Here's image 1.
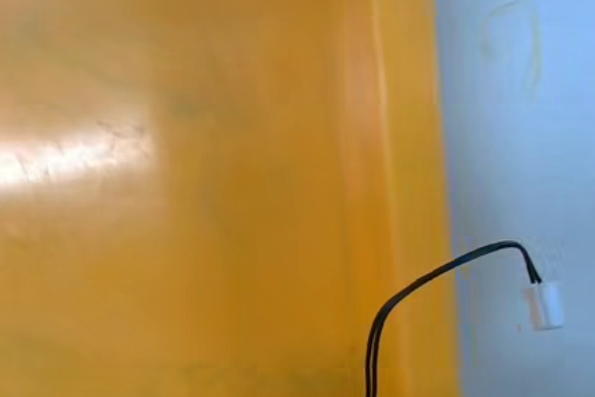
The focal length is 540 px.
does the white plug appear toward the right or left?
right

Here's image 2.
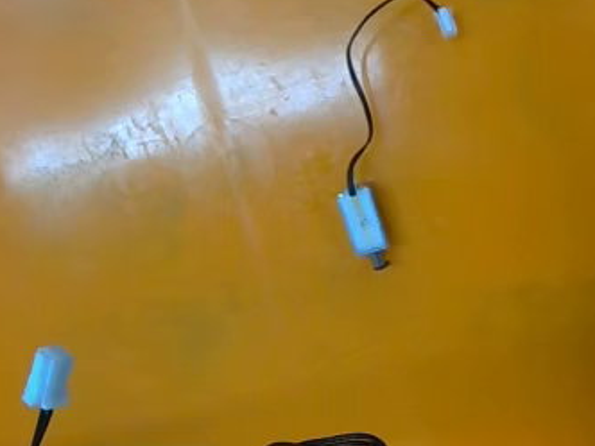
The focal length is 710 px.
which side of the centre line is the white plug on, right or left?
left

